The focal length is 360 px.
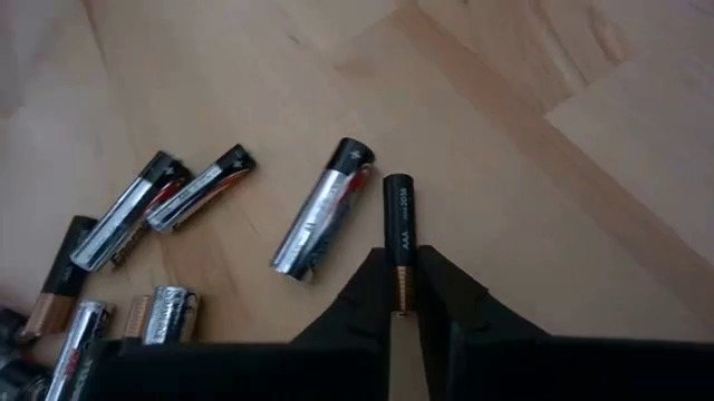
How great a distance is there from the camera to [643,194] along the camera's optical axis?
0.11 metres

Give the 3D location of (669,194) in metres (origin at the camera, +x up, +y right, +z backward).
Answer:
(0.003, 0.091, -0.104)

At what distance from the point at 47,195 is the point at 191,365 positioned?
17.2 cm

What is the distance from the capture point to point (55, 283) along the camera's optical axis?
0.13m

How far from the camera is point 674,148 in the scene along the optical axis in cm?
10.8

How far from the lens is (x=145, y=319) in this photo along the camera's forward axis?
11.7 cm

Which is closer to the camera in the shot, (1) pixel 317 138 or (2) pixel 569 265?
(2) pixel 569 265

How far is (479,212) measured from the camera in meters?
0.11

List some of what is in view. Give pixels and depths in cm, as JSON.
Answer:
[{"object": "black AAA battery", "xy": [401, 227], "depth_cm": 11.1}]

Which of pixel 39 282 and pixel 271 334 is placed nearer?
pixel 271 334

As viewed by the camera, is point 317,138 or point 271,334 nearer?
point 271,334

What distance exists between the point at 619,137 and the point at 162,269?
0.16 meters

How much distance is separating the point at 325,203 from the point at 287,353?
8.0 centimetres

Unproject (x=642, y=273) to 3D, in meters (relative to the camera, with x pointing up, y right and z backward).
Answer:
(-0.019, 0.078, -0.098)

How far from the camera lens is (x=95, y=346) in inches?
4.59

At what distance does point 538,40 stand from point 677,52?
43mm

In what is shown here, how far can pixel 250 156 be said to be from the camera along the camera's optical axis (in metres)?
0.14

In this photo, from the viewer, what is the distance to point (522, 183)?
4.50 inches
